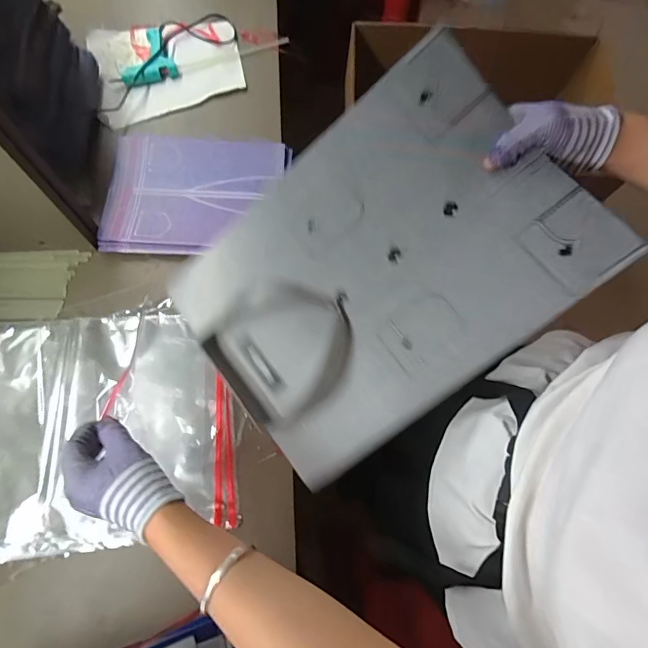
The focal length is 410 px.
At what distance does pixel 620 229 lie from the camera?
1.157 ft

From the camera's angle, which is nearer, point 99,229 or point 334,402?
point 334,402

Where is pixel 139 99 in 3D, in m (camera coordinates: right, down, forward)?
(-0.356, -0.432, 0.782)

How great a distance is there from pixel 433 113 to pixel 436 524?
41.3cm

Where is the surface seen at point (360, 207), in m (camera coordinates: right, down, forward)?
(0.038, -0.120, 0.425)

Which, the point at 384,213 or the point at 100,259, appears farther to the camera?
the point at 100,259

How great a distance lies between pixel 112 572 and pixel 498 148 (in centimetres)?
66.3

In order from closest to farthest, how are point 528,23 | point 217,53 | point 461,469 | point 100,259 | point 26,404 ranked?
1. point 461,469
2. point 26,404
3. point 100,259
4. point 217,53
5. point 528,23

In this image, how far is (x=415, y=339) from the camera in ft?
1.359

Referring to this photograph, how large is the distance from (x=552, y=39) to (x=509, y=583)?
1.253 metres

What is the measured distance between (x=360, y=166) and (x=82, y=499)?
40.8 centimetres

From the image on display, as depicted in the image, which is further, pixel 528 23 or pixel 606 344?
pixel 528 23

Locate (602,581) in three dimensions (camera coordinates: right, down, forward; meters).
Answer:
(0.131, 0.122, 0.194)

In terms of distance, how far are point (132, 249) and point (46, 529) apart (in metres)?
0.409

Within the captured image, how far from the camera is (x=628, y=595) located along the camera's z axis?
0.180 metres

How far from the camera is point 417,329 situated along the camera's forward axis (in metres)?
0.414

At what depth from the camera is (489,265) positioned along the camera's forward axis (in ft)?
1.298

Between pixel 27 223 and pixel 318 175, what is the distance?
0.443 m

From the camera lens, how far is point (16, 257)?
0.635m

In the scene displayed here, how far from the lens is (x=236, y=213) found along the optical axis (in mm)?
693

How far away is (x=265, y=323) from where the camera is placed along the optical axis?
17.64 inches

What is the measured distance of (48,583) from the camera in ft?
1.620

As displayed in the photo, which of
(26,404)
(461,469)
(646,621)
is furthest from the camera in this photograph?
(26,404)
